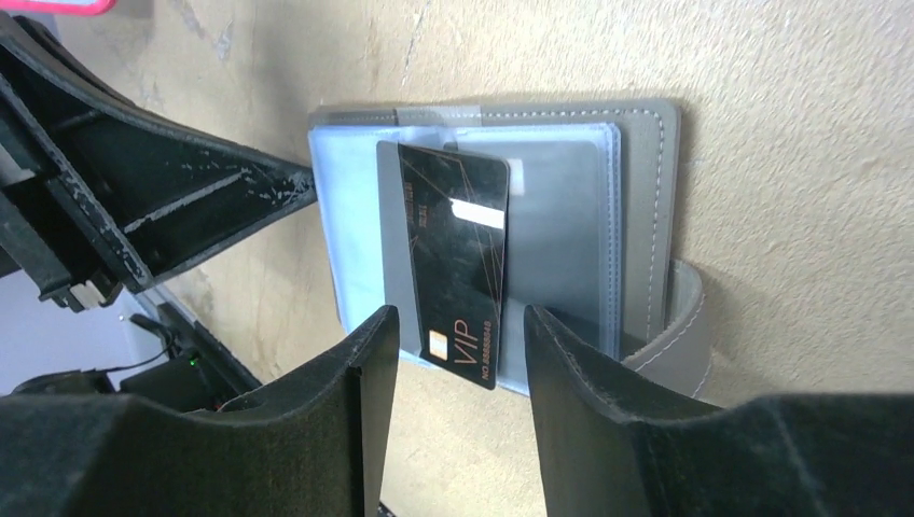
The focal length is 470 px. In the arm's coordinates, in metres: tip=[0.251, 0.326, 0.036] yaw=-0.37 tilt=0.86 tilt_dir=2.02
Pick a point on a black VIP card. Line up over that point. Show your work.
Black VIP card: at (455, 182)
Where the gripper would land: (484, 301)
Gap right in the picture: about -0.011 m
Gap up in the picture: about 0.039 m
Picture right, in the arm's axes = (cos(yaw), sin(yaw)) = (cos(-0.37), sin(-0.37)) = (0.932, -0.362)
Picture up, in the arm's axes = (-sin(yaw), cos(yaw)) = (0.362, 0.932)
Move = gap right * picture right + gap up * picture up = -0.011 * (0.932, -0.362) + 0.039 * (0.362, 0.932) = (0.004, 0.040) m
New position = tip + move = (0.251, 0.326) + (0.004, 0.040) = (0.255, 0.366) m
Distance to move = sqrt(0.004^2 + 0.040^2) = 0.040 m
Lined up already (within 0.02 m)? 0.040 >= 0.02, so no
